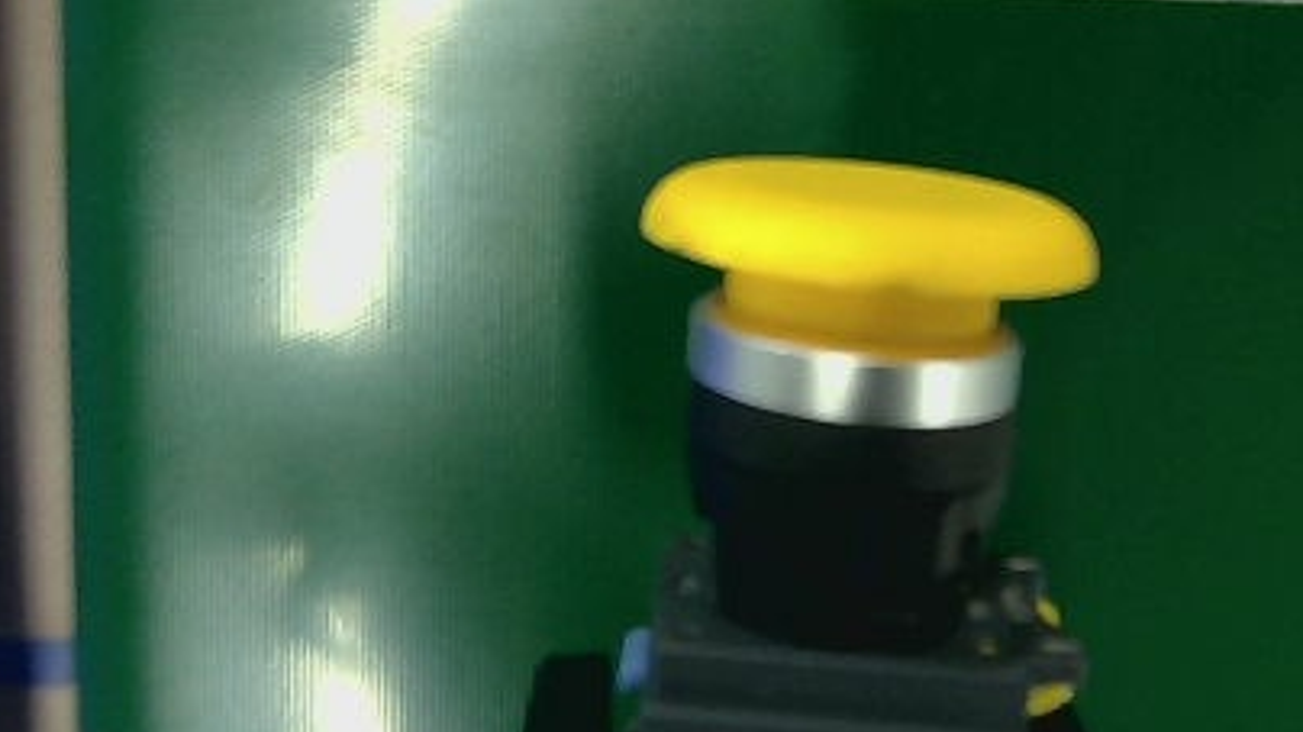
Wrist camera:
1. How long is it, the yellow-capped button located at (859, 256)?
Looks like 4 centimetres.
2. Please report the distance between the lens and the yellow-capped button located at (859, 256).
The depth is 12 centimetres.
